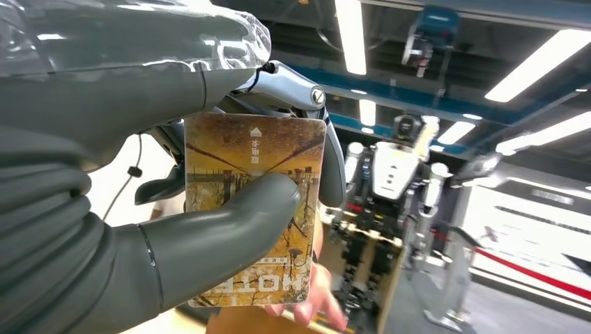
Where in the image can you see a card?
(293, 244)

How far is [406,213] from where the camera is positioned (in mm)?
2217
